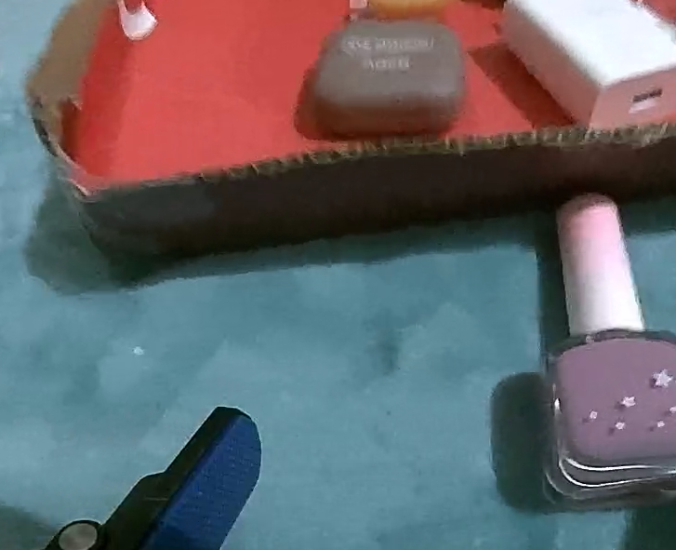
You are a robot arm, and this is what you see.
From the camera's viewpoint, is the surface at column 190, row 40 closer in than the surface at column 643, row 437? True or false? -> False.
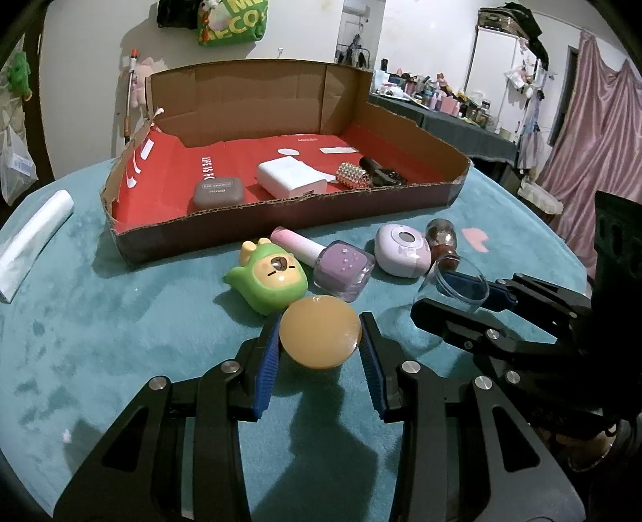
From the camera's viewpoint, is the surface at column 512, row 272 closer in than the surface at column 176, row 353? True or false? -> False.
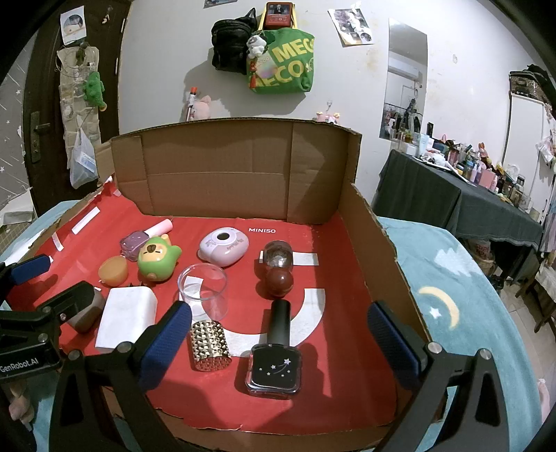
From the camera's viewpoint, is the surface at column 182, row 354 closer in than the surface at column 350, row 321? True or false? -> True.
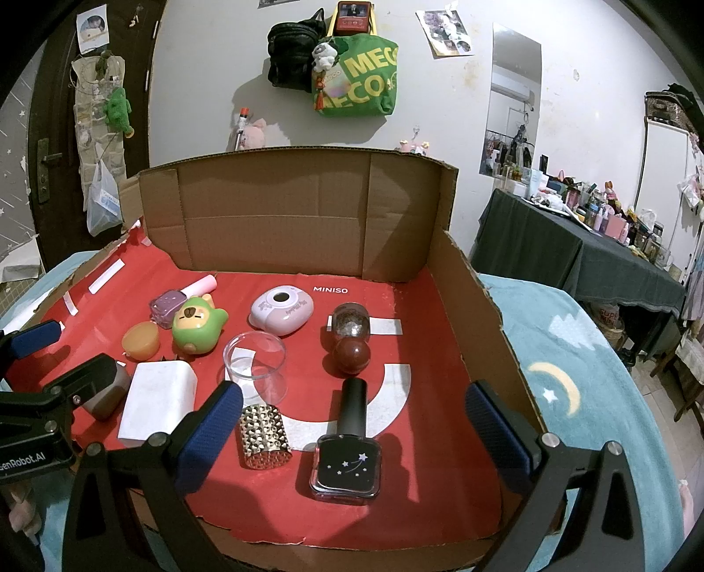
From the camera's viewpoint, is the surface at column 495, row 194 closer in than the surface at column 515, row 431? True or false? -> False.
